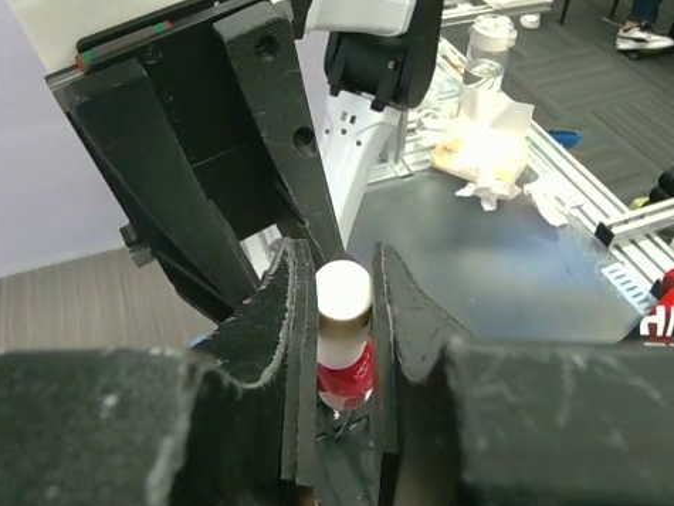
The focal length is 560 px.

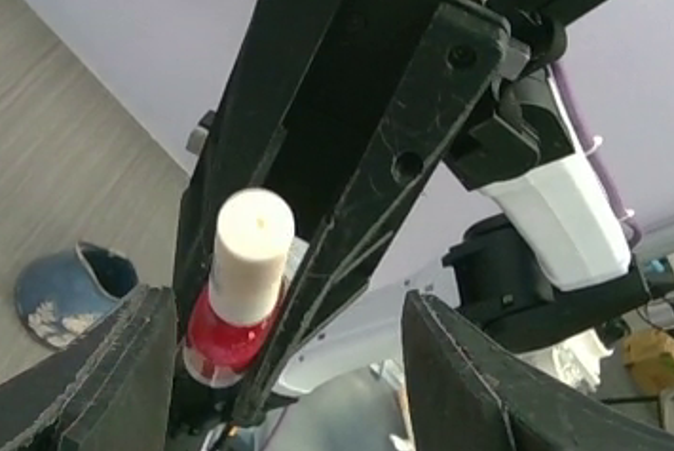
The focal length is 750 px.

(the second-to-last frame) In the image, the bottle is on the right.
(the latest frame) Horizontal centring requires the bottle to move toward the right.
